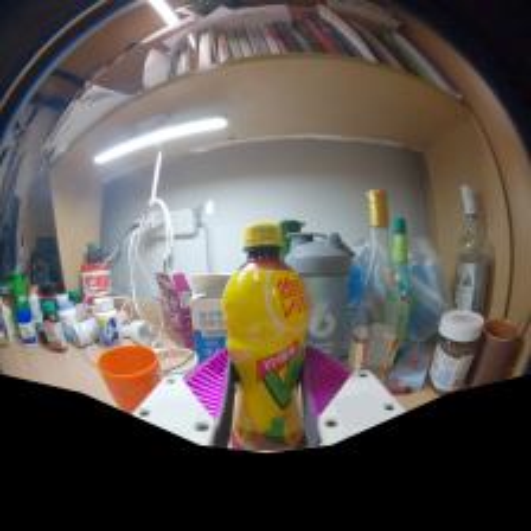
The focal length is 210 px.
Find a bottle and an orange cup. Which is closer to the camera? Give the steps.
Bottle: at (266, 304), depth ≈ 9.7 cm
Orange cup: at (126, 366), depth ≈ 18.4 cm
Compare the depths: 9.7 < 18.4
Closer: bottle
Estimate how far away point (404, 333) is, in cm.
28.1
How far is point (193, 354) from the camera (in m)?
0.358
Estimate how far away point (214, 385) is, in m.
0.089
